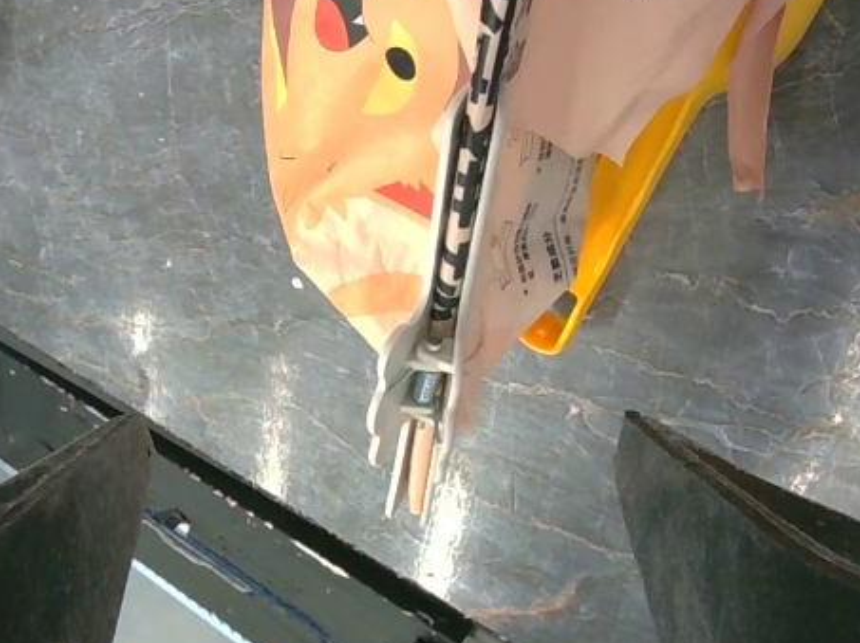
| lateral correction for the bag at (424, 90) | right |
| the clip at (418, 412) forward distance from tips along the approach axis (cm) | 5 |
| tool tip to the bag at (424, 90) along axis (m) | 0.11 |
